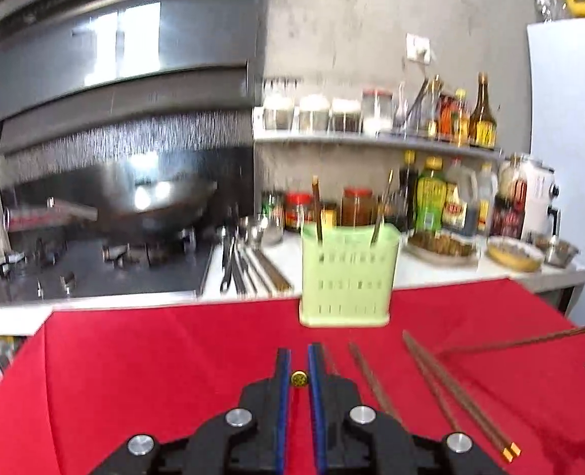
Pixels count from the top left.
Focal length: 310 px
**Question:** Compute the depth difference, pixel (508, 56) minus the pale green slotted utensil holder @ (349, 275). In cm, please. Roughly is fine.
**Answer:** About 42 cm.

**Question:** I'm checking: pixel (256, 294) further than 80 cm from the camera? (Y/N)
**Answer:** N.

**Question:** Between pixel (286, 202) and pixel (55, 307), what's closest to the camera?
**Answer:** Pixel (55, 307).

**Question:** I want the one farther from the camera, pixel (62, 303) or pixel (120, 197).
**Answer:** Pixel (120, 197).

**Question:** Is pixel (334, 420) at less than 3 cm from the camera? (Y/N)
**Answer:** N.

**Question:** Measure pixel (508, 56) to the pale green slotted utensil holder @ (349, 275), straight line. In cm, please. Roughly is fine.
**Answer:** About 118 cm.

